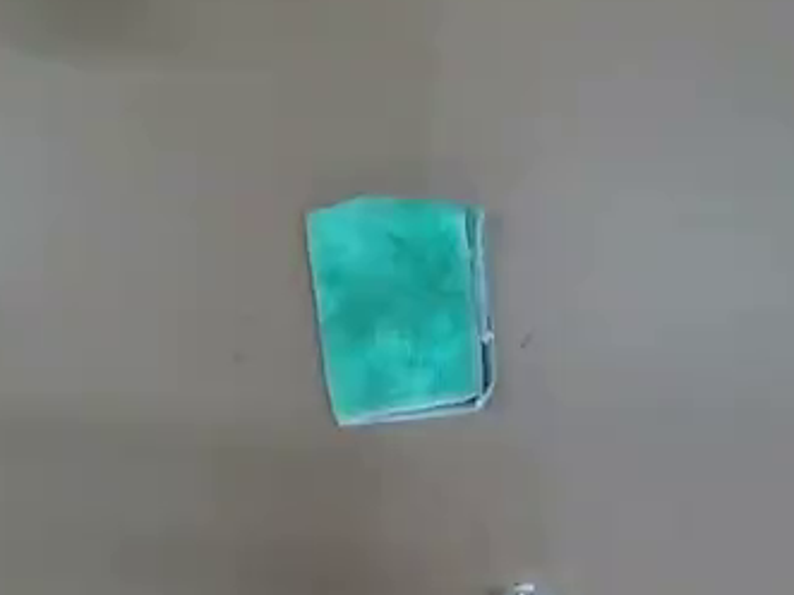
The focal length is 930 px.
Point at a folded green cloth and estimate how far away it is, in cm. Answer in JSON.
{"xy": [397, 313], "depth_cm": 62.7}
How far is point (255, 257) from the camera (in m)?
0.647
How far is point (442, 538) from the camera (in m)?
0.658
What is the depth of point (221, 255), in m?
0.649
